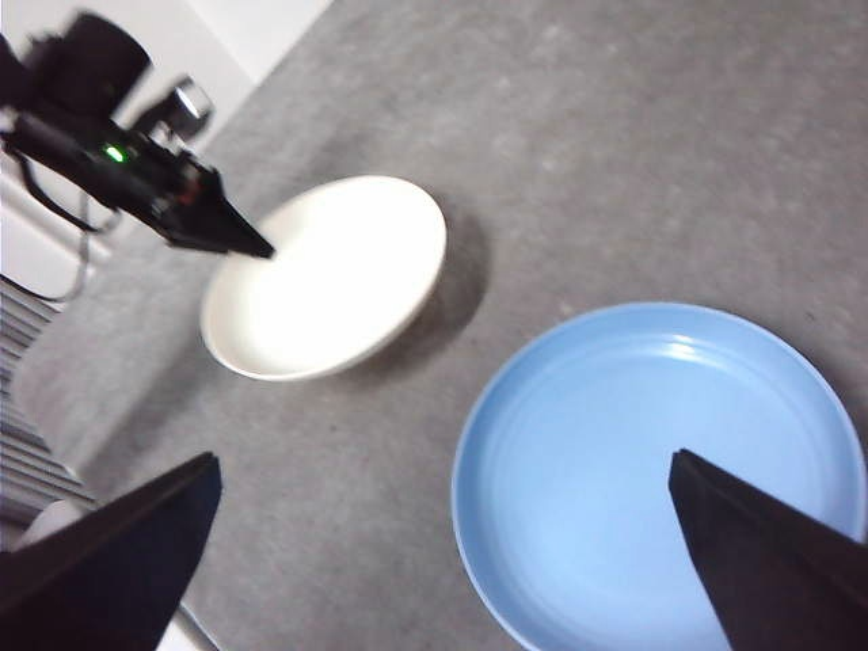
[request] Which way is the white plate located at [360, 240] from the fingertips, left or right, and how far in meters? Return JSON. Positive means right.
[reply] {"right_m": -0.071}
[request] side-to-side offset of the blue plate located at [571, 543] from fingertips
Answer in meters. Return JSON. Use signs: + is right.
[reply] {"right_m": 0.066}
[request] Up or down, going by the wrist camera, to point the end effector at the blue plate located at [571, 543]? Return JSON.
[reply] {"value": "down"}
